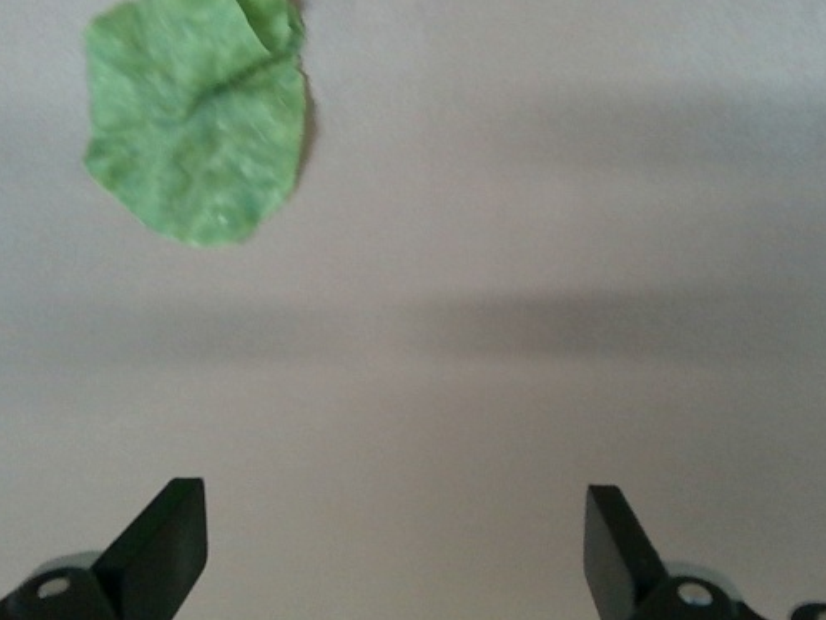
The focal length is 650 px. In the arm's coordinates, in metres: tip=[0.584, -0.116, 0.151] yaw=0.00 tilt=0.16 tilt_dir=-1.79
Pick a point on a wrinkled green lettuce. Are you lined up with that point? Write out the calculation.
Wrinkled green lettuce: pixel (196, 88)
Going straight down, the gripper lands at: (427, 321)
Offset right in the picture ≈ -0.096 m
Offset up in the picture ≈ 0.112 m
Picture right, in the arm's axes = (cos(yaw), sin(yaw)) = (cos(0.00), sin(0.00)) = (1.000, 0.000)
Picture up, in the arm's axes = (-sin(yaw), cos(yaw)) = (0.000, 1.000)
Move = offset right * picture right + offset up * picture up = -0.096 * (1.000, 0.000) + 0.112 * (0.000, 1.000) = (-0.096, 0.112) m
Target = tip + move = (0.584, -0.116) + (-0.096, 0.112) = (0.488, -0.004) m
Length of the move = sqrt((-0.096)^2 + 0.112^2) = 0.148 m
Lined up (within 0.02 m)? 0.148 >= 0.02, so no
